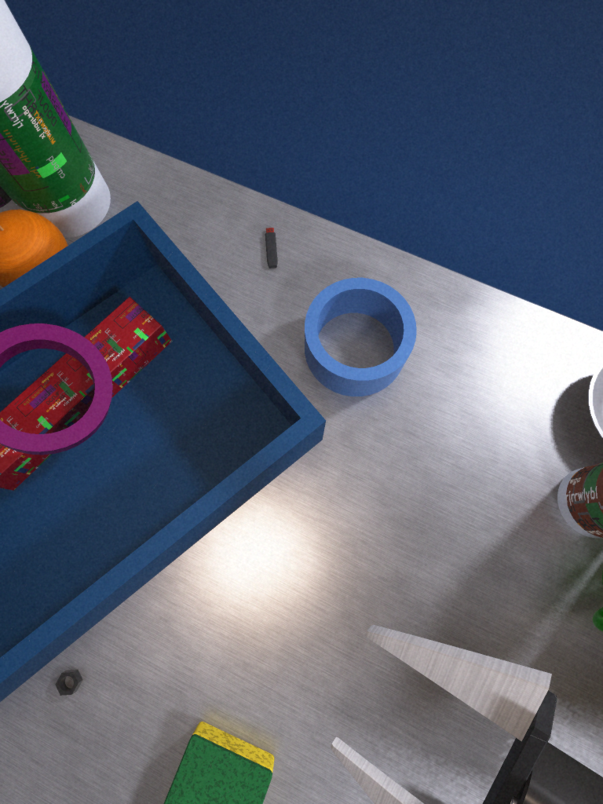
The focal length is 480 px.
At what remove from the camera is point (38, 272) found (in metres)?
0.41

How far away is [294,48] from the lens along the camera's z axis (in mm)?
1816

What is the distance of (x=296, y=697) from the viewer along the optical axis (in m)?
0.39

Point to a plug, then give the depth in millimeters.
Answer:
(271, 248), 492 millimeters

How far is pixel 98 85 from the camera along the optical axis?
5.810 feet

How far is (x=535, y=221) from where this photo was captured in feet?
5.26

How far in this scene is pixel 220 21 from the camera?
73.02 inches

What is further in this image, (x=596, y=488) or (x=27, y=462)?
(x=27, y=462)

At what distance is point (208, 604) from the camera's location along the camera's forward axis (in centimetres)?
40.5

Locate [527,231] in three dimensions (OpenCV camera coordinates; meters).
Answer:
(0.748, -0.566, 1.593)

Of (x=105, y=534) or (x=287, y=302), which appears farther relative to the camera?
(x=287, y=302)

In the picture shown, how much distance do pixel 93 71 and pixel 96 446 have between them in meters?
1.94

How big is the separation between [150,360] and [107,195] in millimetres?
196

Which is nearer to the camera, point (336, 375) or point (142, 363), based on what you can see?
point (336, 375)

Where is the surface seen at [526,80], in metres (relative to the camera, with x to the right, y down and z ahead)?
(0.828, -1.183, 1.768)

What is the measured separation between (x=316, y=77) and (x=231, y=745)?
2.04m

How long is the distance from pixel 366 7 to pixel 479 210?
3.246ft

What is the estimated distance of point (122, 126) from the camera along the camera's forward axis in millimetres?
1718
